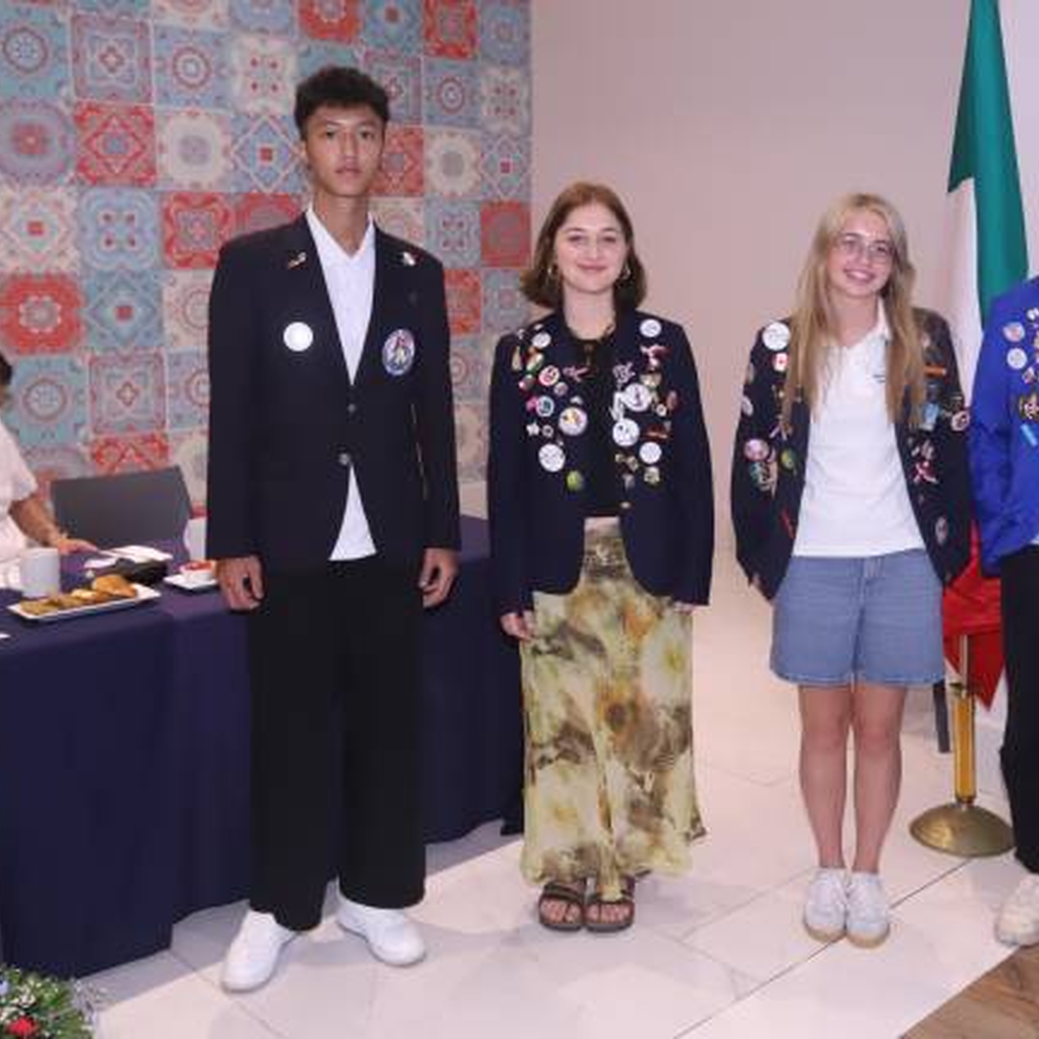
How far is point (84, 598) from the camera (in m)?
2.684
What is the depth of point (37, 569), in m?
2.738
